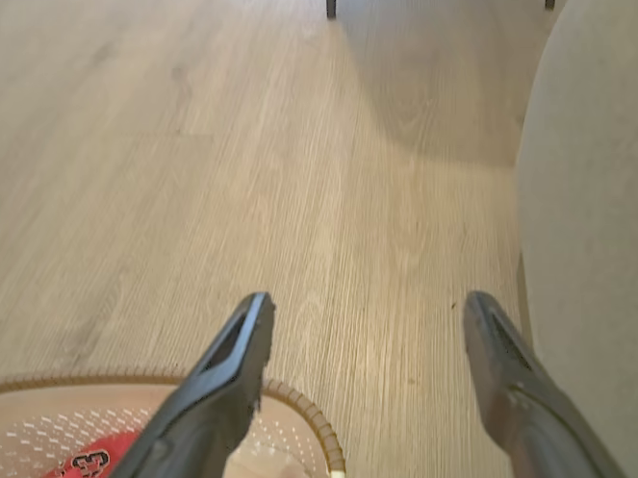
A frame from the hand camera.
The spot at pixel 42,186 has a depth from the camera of 0.687 meters.
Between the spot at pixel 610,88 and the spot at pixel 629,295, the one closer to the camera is the spot at pixel 629,295.
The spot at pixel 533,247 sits 0.344 meters from the camera.
